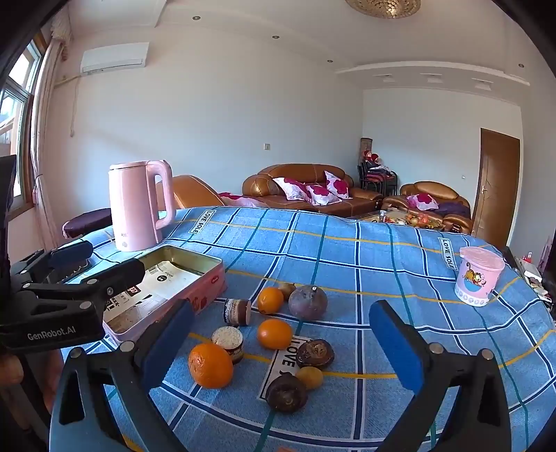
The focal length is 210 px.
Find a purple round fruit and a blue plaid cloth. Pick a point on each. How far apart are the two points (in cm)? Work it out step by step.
Purple round fruit: at (308, 303), depth ≈ 24.9 cm
Blue plaid cloth: at (361, 263), depth ≈ 39.7 cm
Difference in the image plane ≈ 13.0 cm
Depth difference = 39.7 - 24.9 = 14.8 cm
Total distance = sqrt(difference in the image plane^2 + depth difference^2) = sqrt(13.0^2 + 14.8^2) = 19.7 cm
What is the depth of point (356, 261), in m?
0.401
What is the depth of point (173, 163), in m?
2.072
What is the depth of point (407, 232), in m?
0.438
